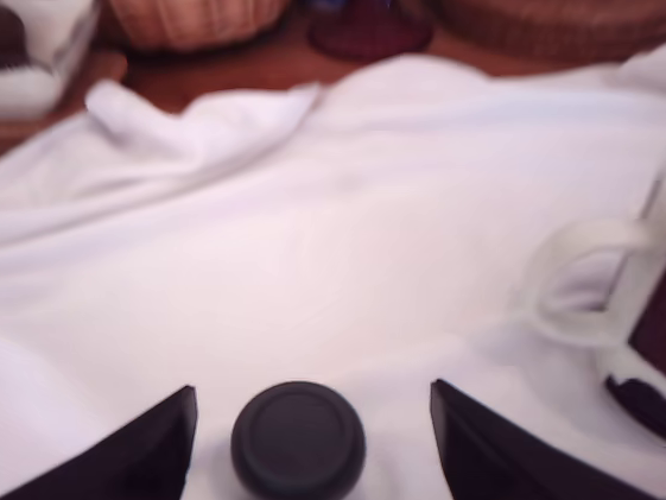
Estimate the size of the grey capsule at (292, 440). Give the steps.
Actual size ≈ 3.6 cm
Endpoints: (252, 400), (347, 495)
Apparent size = sqrt((347 - 252)^2 + (495 - 400)^2) = 134 px
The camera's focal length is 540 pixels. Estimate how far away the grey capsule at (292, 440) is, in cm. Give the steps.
Depth = focal length * actual size / apparent size = 540 * 3.6 / 134 = 14.5 cm
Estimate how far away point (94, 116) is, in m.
0.302
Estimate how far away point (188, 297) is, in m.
0.225
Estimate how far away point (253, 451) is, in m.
0.143
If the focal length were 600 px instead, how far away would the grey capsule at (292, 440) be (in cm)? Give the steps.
Depth = focal length * actual size / apparent size = 600 * 3.6 / 134 = 16.1 cm
